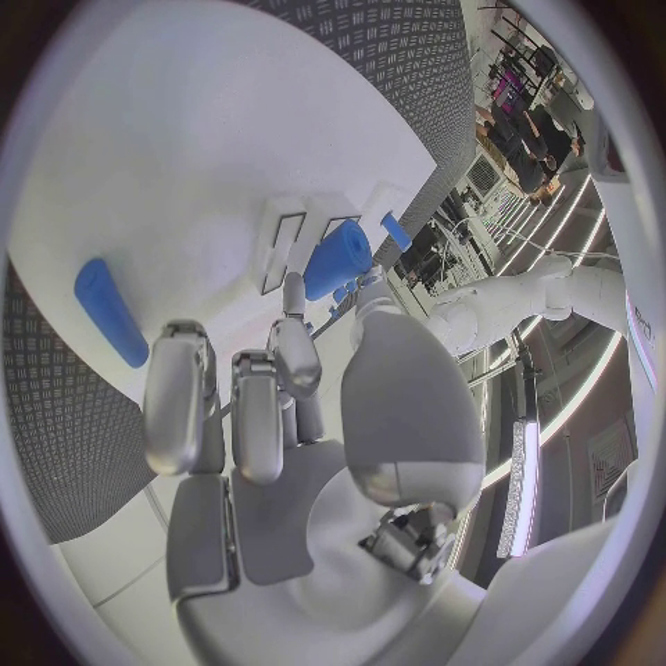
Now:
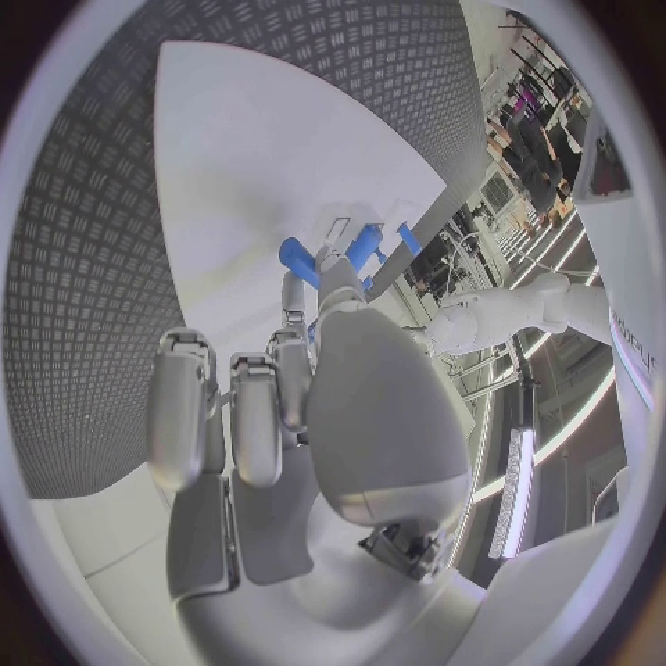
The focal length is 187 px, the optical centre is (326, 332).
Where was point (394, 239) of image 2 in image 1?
[379, 232]
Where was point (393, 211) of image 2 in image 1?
[373, 200]
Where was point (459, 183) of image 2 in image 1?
[451, 166]
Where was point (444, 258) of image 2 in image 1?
[434, 247]
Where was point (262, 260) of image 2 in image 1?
[188, 293]
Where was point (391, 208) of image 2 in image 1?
[371, 196]
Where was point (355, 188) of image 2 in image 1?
[312, 168]
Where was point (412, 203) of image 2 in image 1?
[398, 188]
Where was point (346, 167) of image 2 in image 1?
[288, 136]
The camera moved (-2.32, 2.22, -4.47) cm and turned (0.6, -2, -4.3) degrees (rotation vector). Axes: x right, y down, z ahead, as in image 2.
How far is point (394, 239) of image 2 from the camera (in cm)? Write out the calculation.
Same point in image 1: (379, 232)
Lens distortion: too large to triangulate
Depth by eye ≈ 30.2 cm
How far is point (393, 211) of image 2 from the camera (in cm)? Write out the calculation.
Same point in image 1: (373, 200)
Lens distortion: too large to triangulate
Depth by eye ≈ 21.1 cm
